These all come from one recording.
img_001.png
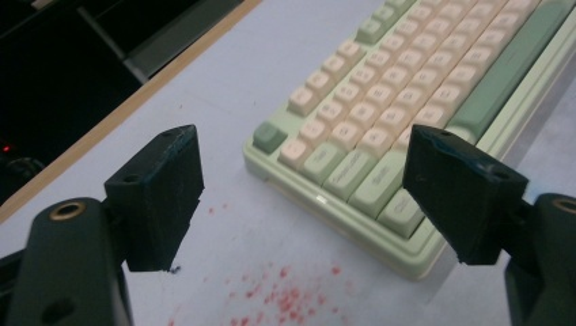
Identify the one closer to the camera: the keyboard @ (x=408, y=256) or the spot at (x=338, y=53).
the keyboard @ (x=408, y=256)
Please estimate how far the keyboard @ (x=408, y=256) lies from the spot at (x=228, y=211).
13.2 cm
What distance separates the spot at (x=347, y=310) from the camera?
15.4 cm
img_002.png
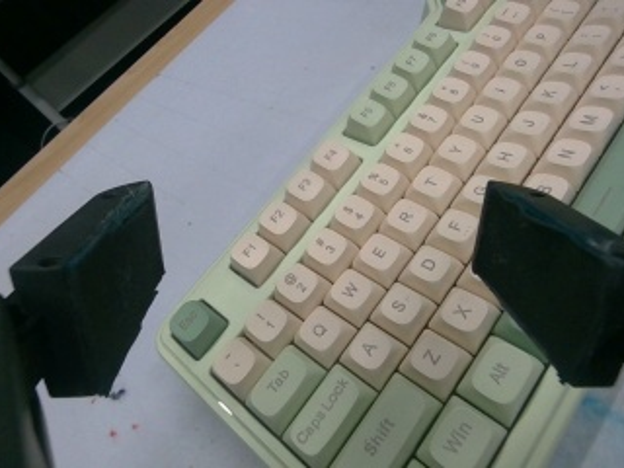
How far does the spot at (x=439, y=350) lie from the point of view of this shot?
13.9 cm
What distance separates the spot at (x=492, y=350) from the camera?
13.5 cm
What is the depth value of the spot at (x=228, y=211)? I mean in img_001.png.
22.4 cm
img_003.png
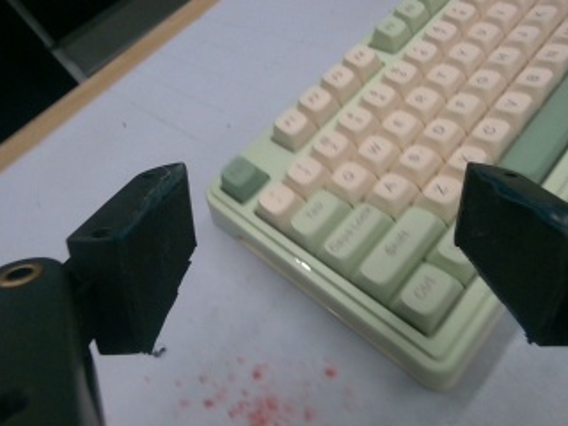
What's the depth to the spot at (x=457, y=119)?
17.4 cm
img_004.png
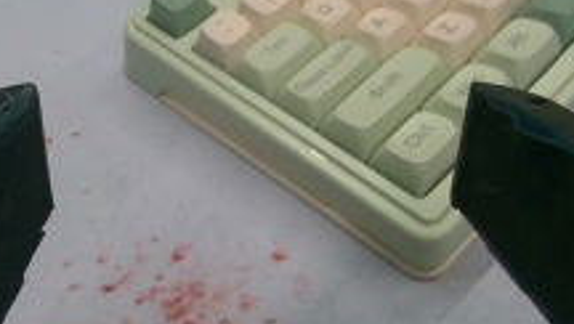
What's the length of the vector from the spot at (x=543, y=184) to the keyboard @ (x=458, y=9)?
11.6 cm
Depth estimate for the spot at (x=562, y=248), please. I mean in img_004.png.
8.6 cm
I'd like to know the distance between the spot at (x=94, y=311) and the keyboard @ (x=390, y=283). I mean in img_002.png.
11.2 cm
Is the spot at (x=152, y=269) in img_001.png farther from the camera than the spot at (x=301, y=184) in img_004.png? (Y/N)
N
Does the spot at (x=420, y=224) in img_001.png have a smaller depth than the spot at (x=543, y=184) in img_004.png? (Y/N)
N
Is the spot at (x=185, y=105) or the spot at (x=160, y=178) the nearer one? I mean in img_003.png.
the spot at (x=160, y=178)
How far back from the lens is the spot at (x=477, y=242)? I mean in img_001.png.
7.7 cm
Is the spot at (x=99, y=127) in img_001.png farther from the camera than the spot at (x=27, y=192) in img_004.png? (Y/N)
Y
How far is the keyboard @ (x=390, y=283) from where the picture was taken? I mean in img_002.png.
16.1 cm
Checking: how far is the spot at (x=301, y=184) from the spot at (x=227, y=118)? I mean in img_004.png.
3.4 cm
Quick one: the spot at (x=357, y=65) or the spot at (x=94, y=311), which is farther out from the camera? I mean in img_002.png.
the spot at (x=357, y=65)
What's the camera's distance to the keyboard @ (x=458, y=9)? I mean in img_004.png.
19.1 cm
